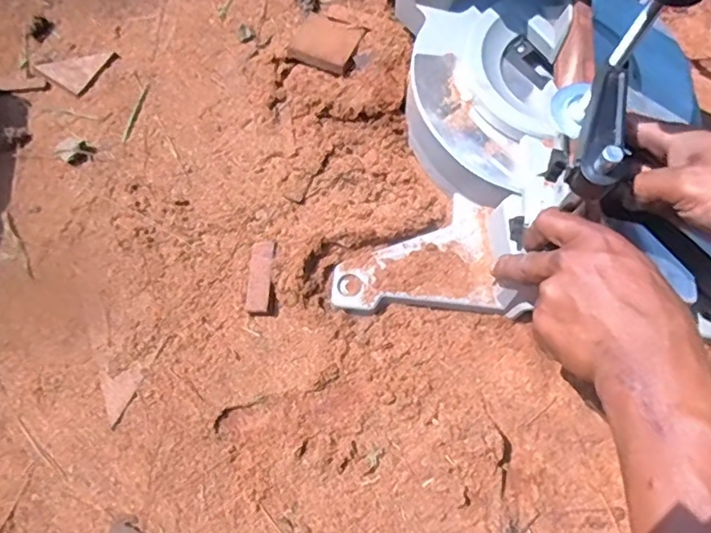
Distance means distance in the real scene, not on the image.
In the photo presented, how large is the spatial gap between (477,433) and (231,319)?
229 mm

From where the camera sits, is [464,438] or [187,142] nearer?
[464,438]

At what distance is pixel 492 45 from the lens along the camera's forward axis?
1.699 ft

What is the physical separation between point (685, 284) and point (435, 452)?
0.241 meters

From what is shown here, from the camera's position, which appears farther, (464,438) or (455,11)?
(455,11)

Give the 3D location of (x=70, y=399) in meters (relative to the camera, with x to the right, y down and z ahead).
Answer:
(-0.241, 0.113, 0.480)

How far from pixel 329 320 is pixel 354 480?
13.3cm

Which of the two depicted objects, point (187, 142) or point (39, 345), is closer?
point (39, 345)

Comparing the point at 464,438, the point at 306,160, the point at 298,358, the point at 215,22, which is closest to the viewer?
the point at 464,438

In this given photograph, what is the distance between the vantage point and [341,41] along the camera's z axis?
58.3 centimetres

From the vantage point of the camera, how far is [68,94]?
0.587m

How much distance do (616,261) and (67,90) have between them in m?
0.548

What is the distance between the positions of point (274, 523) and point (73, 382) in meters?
0.209

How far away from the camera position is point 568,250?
37.0 cm

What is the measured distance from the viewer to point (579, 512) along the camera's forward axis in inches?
18.13

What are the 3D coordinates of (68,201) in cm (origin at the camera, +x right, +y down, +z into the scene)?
(-27.6, -6.2, 54.4)

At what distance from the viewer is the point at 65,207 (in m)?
0.542

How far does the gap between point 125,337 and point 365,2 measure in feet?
1.415

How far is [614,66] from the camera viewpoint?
367mm

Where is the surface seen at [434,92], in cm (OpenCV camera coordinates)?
(7.2, -15.7, 51.2)

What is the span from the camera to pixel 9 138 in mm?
556

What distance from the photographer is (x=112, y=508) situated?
0.454 metres

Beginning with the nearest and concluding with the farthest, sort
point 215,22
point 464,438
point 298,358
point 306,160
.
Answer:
1. point 464,438
2. point 298,358
3. point 306,160
4. point 215,22
